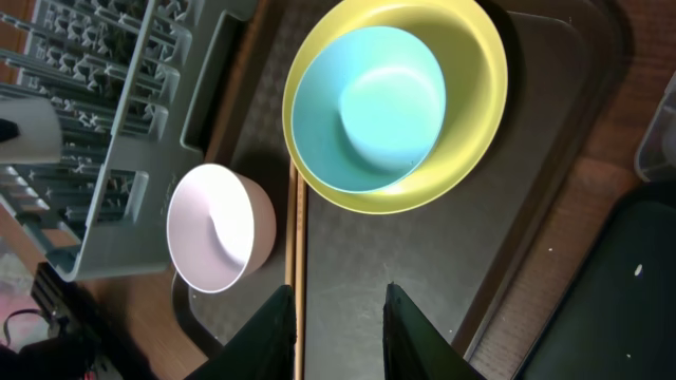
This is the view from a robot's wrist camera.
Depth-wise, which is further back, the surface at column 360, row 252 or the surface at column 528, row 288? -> Looks like the surface at column 360, row 252.
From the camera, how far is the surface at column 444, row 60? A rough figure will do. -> About 264 millimeters.
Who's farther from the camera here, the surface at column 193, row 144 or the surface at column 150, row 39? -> The more distant is the surface at column 193, row 144.
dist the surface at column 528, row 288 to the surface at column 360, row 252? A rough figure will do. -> That's roughly 127 millimeters.
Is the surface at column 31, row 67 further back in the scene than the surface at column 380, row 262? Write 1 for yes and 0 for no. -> 1
